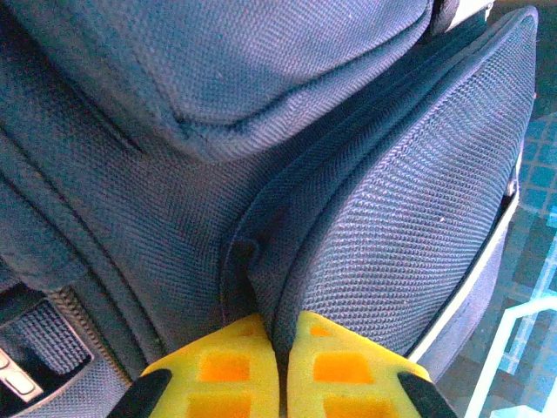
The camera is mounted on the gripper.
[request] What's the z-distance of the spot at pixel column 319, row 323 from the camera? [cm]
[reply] 8.2 cm
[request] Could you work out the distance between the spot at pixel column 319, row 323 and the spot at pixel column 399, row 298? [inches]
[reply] 1.6 in
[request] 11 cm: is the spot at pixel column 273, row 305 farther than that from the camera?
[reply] nope
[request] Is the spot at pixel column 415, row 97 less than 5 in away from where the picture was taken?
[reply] yep
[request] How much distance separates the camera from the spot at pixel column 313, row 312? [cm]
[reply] 8.7 cm
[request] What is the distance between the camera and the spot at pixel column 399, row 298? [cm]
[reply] 11.1 cm
